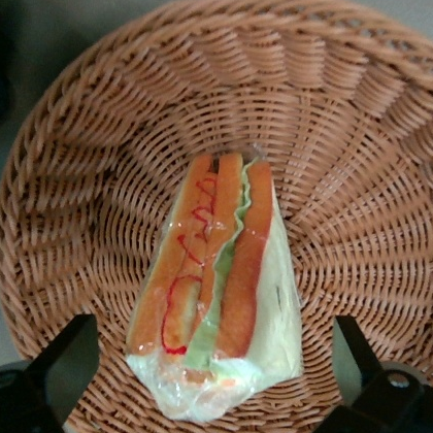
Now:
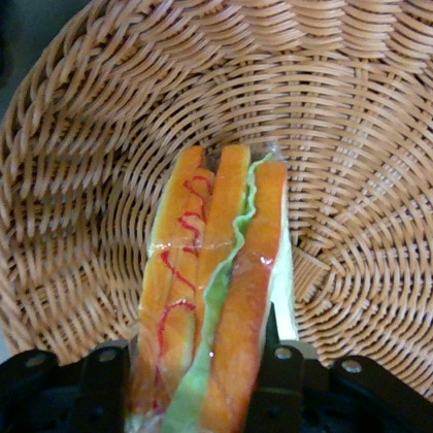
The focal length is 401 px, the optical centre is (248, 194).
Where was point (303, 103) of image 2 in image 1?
[259, 126]
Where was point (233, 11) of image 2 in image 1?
[197, 56]
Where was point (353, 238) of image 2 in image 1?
[306, 236]
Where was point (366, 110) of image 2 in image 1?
[310, 130]
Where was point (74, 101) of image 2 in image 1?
[70, 130]
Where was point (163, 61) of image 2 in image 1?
[142, 96]
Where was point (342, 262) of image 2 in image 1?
[299, 257]
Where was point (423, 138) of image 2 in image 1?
[358, 151]
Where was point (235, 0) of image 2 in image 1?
[197, 48]
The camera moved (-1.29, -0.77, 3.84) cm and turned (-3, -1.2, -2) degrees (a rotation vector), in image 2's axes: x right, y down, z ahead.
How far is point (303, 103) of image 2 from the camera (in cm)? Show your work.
Same point in image 1: (259, 126)
Lens distortion: small
Corrected for the turn = (259, 126) rotated by (3, 1.2, 2) degrees = (270, 105)
Disparity in x = 270 - 303 = -33 px
Pixels from centre = 270 - 248 = 22 px
Depth = (focal length × move right - pixels from centre × move ahead) / disparity = (401 × (-1.29) - 22 × 3.84) / (-33) = (-517.29 - 84.48) / (-33) = -601.77 / (-33) = 18.2 cm
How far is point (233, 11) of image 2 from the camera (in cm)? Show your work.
Same point in image 1: (197, 56)
Lens distortion: small
Corrected for the turn = (197, 56) rotated by (3, 1.2, 2) degrees = (210, 31)
Disparity in x = 210 - 233 = -23 px
Pixels from centre = 210 - 248 = -38 px
Depth = (focal length × move right - pixels from centre × move ahead) / disparity = (401 × (-1.29) - (-38) × 3.84) / (-23) = (-517.29 - (-145.92)) / (-23) = -371.37 / (-23) = 16.1 cm
